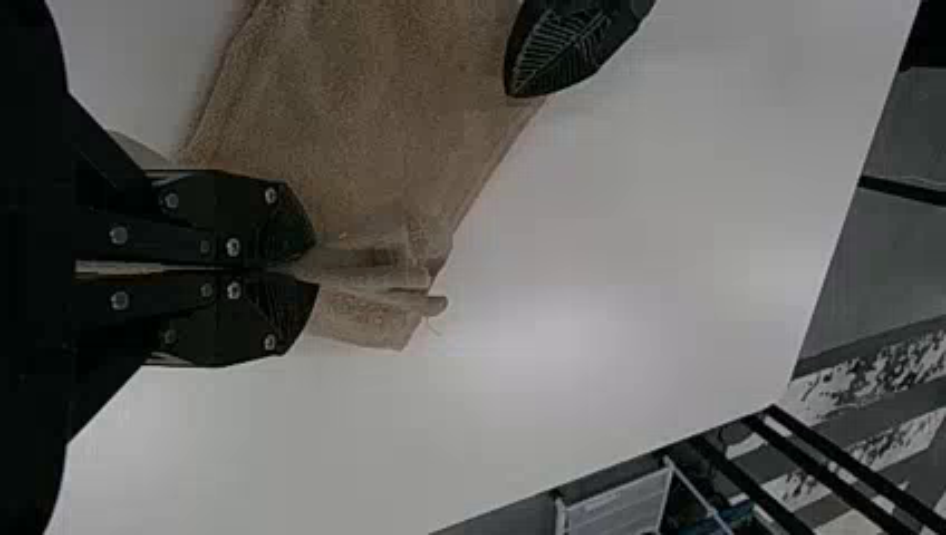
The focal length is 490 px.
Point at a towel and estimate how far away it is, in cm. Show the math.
Location: (369, 123)
Opposite edges: (216, 69), (475, 196)
Span in pixels = √((475 − 216)² + (196 − 69)²) = 288 px
True span ≈ 17.0 cm
Depth = focal length × true span / span in pixels = 490 × 17.0 / 288 = 28.9 cm
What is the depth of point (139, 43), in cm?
24.3
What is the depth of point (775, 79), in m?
0.425
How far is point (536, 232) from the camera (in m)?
0.387
